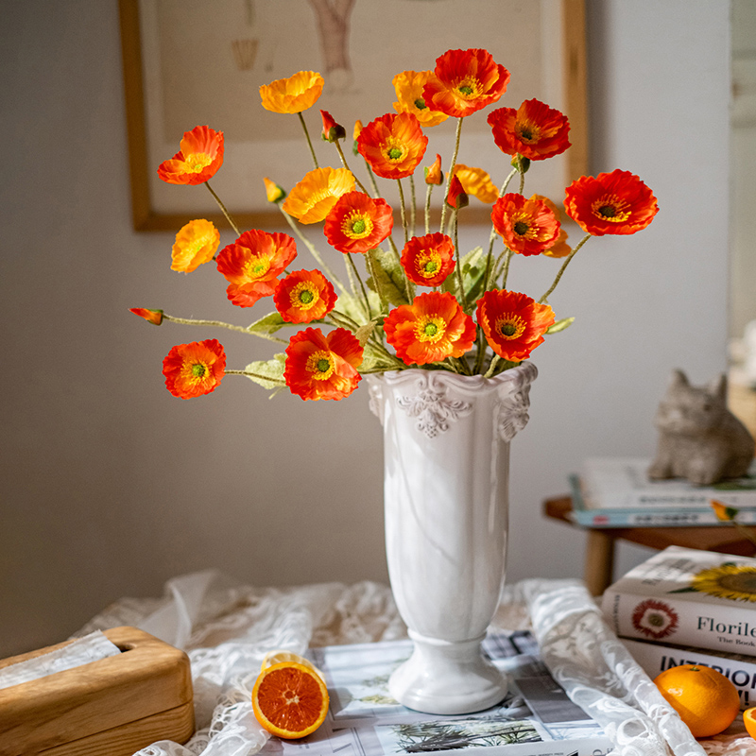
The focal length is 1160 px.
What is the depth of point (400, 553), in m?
0.990
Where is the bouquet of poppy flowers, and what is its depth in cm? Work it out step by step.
Pixel: (366, 231)
Edges: (150, 321), (630, 174)
Size in pixels = sqrt((630 - 150)**2 + (321 - 174)**2) = 502 px
Physical size ~ 38.6 cm
Distance = focal length * physical size / size in pixels = 1160 * 38.6 / 502 = 89.2 cm
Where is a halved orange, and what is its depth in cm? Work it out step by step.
Pixel: (290, 699)
Edges: (266, 667), (314, 731)
Size in pixels = sqrt((314 - 266)**2 + (731 - 667)**2) = 80 px
Physical size ~ 6.6 cm
Distance = focal length * physical size / size in pixels = 1160 * 6.6 / 80 = 95.7 cm
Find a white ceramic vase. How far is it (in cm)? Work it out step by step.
Pixel: (447, 524)
Edges: (444, 712), (450, 374)
Size in pixels = sqrt((450 - 444)**2 + (712 - 374)**2) = 338 px
Physical size ~ 28.2 cm
Distance = focal length * physical size / size in pixels = 1160 * 28.2 / 338 = 96.8 cm
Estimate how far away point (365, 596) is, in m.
1.296
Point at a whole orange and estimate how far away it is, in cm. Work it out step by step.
Pixel: (700, 697)
Edges: (663, 671), (733, 721)
Size in pixels = sqrt((733 - 663)**2 + (721 - 671)**2) = 86 px
Physical size ~ 7.1 cm
Distance = focal length * physical size / size in pixels = 1160 * 7.1 / 86 = 95.8 cm
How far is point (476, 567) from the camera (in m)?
0.974
